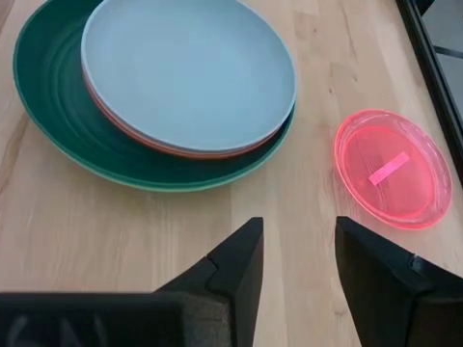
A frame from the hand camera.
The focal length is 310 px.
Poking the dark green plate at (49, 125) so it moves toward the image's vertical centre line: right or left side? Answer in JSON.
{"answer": "left"}
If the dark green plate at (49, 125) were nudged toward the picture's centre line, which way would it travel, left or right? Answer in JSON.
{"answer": "right"}
